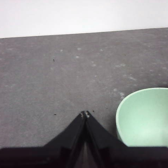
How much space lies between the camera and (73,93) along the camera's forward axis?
14.37 inches

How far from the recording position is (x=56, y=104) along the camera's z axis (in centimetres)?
33.5

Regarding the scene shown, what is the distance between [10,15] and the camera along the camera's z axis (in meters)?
0.69

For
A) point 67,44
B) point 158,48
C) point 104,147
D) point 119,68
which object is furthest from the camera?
point 67,44

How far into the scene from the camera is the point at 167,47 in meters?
0.60

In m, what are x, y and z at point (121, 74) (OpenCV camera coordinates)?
(0.105, -0.027, 0.437)

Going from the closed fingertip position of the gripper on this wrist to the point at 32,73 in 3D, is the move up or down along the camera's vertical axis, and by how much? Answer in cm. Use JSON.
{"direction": "up", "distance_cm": 5.8}

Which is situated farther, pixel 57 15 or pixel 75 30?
pixel 75 30

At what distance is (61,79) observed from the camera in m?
0.42

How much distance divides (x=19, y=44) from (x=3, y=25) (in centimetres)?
14.7

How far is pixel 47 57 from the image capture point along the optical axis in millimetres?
545

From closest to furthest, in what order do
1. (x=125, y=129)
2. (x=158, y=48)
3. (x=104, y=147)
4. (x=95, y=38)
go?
(x=104, y=147)
(x=125, y=129)
(x=158, y=48)
(x=95, y=38)

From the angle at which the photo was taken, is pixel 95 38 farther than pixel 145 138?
Yes

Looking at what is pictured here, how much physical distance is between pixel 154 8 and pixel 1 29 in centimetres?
73.1

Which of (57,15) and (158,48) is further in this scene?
(57,15)

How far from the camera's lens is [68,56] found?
548 mm

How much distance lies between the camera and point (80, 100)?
34.5 centimetres

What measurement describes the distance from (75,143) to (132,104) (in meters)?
0.17

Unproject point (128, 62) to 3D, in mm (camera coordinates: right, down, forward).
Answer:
(138, -66, 497)

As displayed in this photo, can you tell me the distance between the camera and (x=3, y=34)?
2.401ft

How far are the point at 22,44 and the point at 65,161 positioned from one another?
67.5 cm

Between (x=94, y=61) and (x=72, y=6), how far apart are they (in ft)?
1.16

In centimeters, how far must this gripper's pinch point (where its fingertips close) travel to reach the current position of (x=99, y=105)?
20.0

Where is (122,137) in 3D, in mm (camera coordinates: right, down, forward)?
(42, 58, 173)

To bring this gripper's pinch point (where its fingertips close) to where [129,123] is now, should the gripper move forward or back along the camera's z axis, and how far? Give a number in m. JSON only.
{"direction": "forward", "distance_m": 0.103}

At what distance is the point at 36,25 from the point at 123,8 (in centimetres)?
41.2

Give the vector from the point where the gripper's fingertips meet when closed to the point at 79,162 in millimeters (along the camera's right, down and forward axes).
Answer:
(-4, 24, -30)
